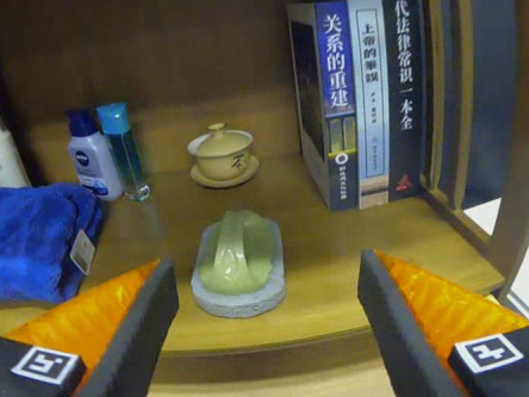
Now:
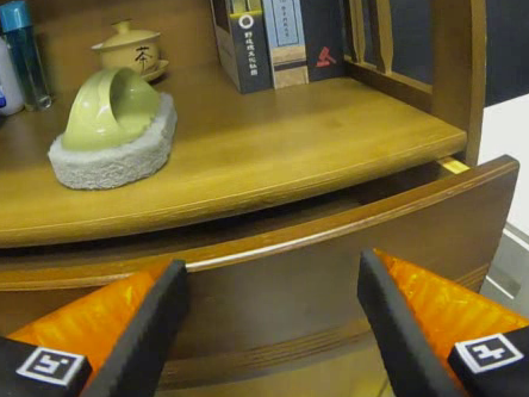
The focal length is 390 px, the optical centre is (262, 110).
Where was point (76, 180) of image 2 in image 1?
[220, 312]
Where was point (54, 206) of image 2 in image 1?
[203, 331]
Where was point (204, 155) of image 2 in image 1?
[313, 289]
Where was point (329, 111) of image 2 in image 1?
[405, 246]
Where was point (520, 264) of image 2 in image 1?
hidden
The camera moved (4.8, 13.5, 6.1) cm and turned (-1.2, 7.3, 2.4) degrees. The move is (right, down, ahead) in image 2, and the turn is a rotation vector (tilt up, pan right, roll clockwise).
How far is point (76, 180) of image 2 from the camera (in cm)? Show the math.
Match in image 1: (220, 312)
Lens distortion: too large to triangulate
Estimated depth ≈ 20.9 cm
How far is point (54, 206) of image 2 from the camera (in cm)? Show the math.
Match in image 1: (203, 331)
Lens distortion: too large to triangulate
Estimated depth ≈ 19.5 cm
